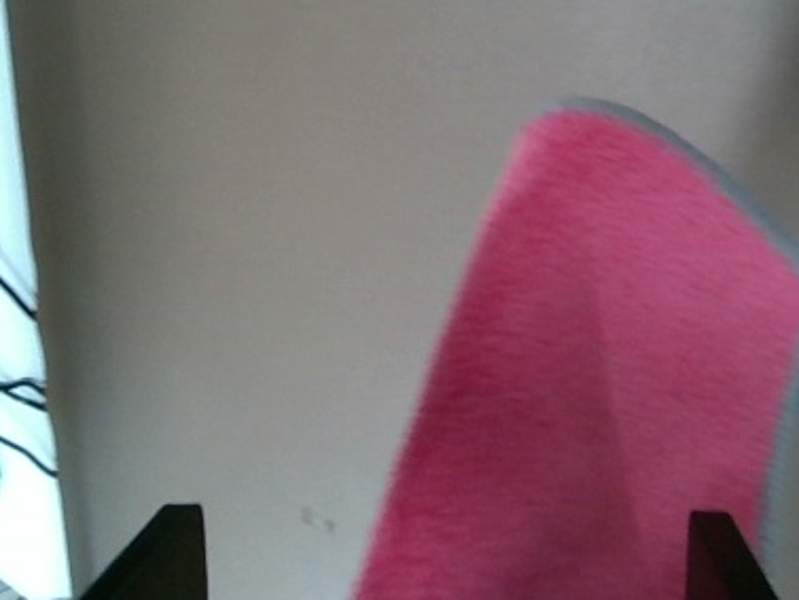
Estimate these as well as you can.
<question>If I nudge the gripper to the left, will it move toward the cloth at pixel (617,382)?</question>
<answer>No</answer>
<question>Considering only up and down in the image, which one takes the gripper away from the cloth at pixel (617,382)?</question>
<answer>Down</answer>
